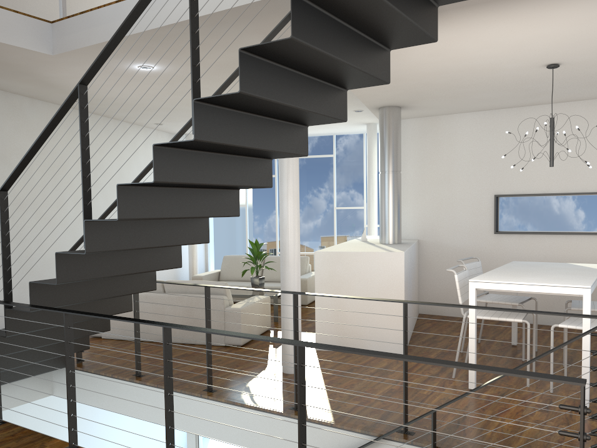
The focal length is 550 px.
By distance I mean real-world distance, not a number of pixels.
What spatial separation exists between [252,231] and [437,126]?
4329mm

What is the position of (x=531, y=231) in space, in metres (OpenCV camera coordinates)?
(2.38, 0.08, 5.69)

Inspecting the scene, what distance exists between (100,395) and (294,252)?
1823 mm

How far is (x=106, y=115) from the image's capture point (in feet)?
22.8

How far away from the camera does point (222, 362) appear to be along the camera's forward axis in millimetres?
4347

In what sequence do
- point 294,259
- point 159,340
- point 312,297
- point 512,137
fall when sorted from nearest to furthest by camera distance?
point 294,259, point 159,340, point 512,137, point 312,297

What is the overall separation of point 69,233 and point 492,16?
5125 millimetres

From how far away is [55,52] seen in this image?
4257mm

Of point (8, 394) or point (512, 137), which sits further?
point (512, 137)

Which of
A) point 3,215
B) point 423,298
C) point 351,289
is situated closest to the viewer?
point 3,215

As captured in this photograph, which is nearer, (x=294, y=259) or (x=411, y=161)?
(x=294, y=259)

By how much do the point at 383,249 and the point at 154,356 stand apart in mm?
2143

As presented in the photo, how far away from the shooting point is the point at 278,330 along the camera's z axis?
18.0 ft

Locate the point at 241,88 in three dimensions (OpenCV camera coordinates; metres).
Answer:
(-0.22, -0.53, 2.20)

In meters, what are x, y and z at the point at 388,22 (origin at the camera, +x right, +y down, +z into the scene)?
(0.39, -0.86, 2.41)

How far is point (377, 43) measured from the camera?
2692 mm

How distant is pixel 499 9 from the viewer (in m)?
2.86

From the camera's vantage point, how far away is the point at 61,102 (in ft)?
19.9

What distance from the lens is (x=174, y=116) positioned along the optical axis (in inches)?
280

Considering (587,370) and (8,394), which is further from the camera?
(8,394)

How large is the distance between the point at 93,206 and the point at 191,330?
197 inches

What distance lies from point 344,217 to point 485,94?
4357 millimetres

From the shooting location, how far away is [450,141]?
6.04 m
